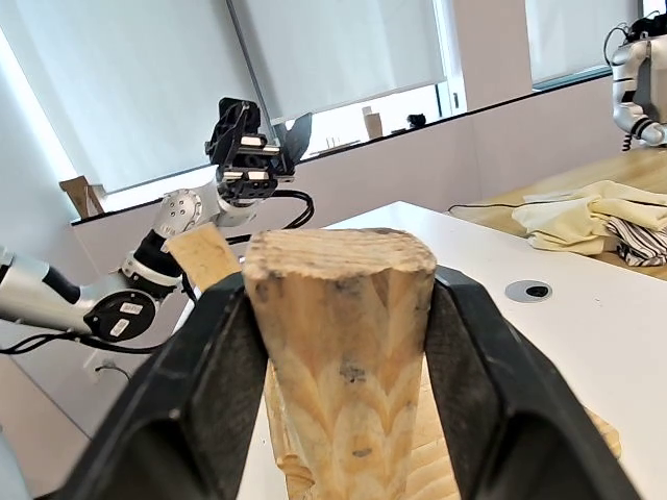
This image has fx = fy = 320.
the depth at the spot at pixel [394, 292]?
70mm
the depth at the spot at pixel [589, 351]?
330mm
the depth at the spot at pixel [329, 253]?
74mm
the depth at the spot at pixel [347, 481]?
97mm
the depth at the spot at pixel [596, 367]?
309mm
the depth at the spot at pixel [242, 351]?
69mm
